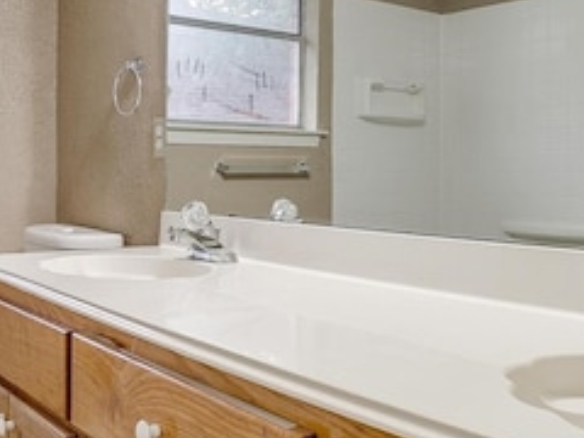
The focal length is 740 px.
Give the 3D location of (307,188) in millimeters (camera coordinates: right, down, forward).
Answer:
(40, -71, 1679)

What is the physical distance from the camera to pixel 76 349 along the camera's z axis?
4.06 ft

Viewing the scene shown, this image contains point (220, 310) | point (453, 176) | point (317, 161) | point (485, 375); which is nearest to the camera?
point (485, 375)

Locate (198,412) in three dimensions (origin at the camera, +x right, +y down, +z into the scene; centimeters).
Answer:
(-11, 23, 91)

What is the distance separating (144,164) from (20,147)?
74 cm

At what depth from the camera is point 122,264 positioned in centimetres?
190

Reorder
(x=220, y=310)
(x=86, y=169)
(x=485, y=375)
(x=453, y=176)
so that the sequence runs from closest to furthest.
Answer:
1. (x=485, y=375)
2. (x=220, y=310)
3. (x=453, y=176)
4. (x=86, y=169)

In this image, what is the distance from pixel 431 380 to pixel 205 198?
1315mm

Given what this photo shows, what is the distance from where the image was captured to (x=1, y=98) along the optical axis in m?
2.69

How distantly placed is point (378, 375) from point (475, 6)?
2.53ft

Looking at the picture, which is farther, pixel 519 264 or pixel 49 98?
pixel 49 98

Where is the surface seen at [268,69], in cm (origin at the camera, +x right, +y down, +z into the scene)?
(-5, -36, 176)

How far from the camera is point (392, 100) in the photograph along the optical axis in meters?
1.45

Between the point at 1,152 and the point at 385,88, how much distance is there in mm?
1734

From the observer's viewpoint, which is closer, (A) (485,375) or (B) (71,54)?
(A) (485,375)

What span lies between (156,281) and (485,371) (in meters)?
0.82

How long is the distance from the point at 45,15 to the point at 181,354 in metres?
2.17

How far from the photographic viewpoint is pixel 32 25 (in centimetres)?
274

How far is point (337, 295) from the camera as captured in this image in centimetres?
129

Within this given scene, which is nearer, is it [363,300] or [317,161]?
[363,300]

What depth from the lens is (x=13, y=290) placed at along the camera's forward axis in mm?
1556

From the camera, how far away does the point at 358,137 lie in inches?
60.3

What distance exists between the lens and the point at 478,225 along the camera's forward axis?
49.8 inches
